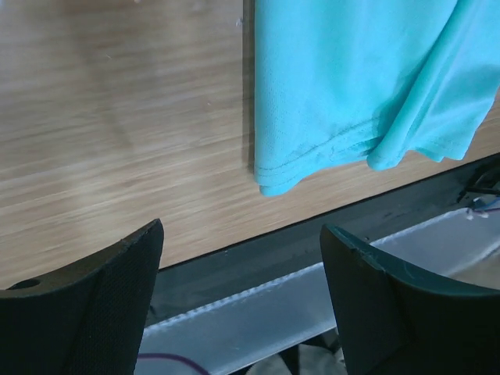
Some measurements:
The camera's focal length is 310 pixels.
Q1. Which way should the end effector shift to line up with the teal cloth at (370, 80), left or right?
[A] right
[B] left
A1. A

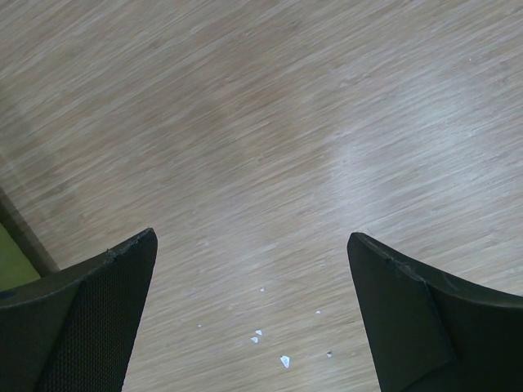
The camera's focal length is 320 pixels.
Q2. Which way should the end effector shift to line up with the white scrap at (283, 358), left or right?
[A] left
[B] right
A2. B

